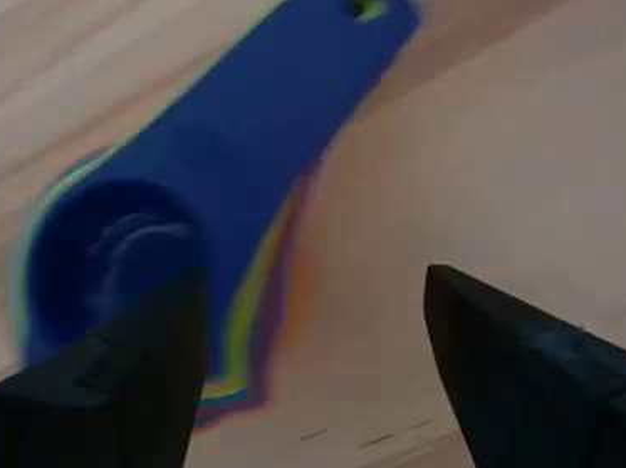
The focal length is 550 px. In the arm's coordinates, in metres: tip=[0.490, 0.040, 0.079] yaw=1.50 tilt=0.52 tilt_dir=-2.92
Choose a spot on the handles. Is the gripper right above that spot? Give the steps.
Handles: pixel (291, 76)
Where the gripper would land: (346, 288)
Offset right in the image ~ -0.009 m
Offset up in the image ~ 0.053 m
Image right, in the arm's axes = (cos(yaw), sin(yaw)) = (cos(1.50), sin(1.50)) = (0.071, 0.997)
Image up, in the arm's axes = (-sin(yaw), cos(yaw)) = (-0.997, 0.071)
Move = offset right * image right + offset up * image up = -0.009 * (0.071, 0.997) + 0.053 * (-0.997, 0.071) = (-0.053, -0.005) m
New position = tip + move = (0.490, 0.040) + (-0.053, -0.005) = (0.437, 0.035) m
Distance to move = sqrt((-0.053)**2 + (-0.005)**2) = 0.053 m
Lined up (within 0.02 m)? 0.053 >= 0.02, so no
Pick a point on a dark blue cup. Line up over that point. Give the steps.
Dark blue cup: pixel (114, 254)
Where the gripper would land: (346, 288)
Offset right in the image ~ -0.058 m
Offset up in the image ~ 0.010 m
Image right, in the arm's axes = (cos(yaw), sin(yaw)) = (cos(1.50), sin(1.50)) = (0.071, 0.997)
Image up, in the arm's axes = (-sin(yaw), cos(yaw)) = (-0.997, 0.071)
Move = offset right * image right + offset up * image up = -0.058 * (0.071, 0.997) + 0.010 * (-0.997, 0.071) = (-0.014, -0.057) m
New position = tip + move = (0.490, 0.040) + (-0.014, -0.057) = (0.476, -0.017) m
Distance to move = sqrt((-0.014)**2 + (-0.057)**2) = 0.059 m
Lined up before the move (within 0.02 m)? 0.059 >= 0.02, so no
